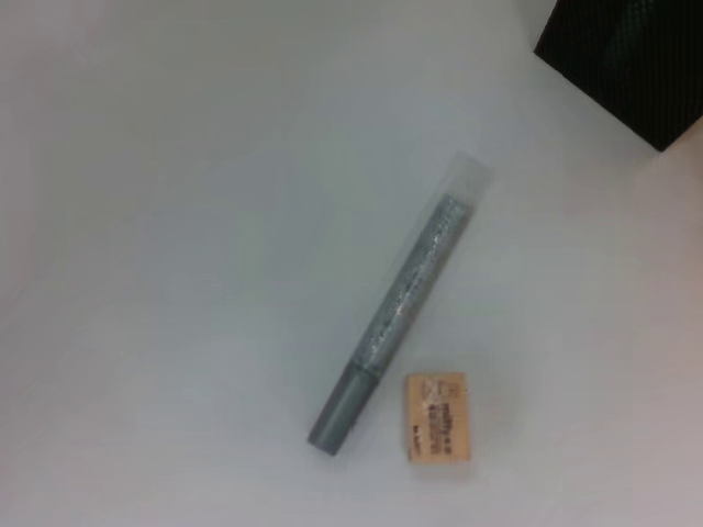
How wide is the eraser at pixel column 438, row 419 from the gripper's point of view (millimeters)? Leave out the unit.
22
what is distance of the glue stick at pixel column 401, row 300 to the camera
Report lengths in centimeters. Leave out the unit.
26.3
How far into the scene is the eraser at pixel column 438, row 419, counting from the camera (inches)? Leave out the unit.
9.3
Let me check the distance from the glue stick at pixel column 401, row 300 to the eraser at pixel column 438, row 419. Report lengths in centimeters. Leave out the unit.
5.0
